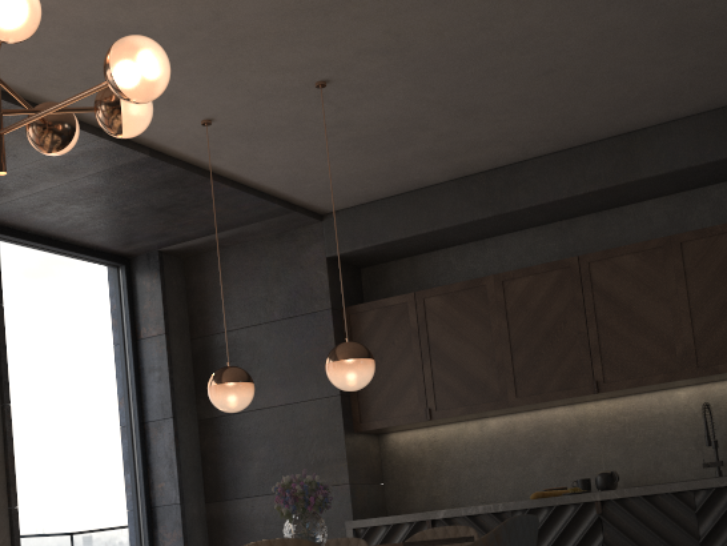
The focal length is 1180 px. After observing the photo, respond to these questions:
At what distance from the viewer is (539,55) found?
19.5ft

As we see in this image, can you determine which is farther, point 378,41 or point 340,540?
point 340,540

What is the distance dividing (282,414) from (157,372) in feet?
3.11

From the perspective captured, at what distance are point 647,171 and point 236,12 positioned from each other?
3006mm

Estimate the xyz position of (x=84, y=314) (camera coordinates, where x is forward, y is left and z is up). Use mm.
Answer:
(7983, 1899, -285)

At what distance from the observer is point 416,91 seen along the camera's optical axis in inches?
245

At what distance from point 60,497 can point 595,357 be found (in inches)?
137

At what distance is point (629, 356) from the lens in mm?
7121

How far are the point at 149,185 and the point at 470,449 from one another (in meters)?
2.75

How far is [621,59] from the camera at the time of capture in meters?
6.12

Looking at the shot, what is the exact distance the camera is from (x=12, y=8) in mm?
3474

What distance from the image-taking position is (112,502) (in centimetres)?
779

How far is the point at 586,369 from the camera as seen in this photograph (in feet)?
23.7

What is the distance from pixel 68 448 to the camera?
754cm

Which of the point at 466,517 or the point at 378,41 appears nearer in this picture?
the point at 378,41

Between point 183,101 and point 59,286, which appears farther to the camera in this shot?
point 59,286

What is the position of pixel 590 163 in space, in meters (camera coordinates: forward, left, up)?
(7.29, -1.37, 0.65)

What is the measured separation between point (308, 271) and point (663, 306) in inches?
95.3

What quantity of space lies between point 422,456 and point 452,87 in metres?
2.86

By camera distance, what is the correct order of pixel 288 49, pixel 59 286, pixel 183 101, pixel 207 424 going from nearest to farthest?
pixel 288 49 → pixel 183 101 → pixel 59 286 → pixel 207 424

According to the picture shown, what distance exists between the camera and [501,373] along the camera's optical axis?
7.49 m

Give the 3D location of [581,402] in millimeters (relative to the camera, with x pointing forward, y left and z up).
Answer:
(7568, -1401, -836)

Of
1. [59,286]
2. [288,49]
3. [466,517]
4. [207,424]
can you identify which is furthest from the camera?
[207,424]
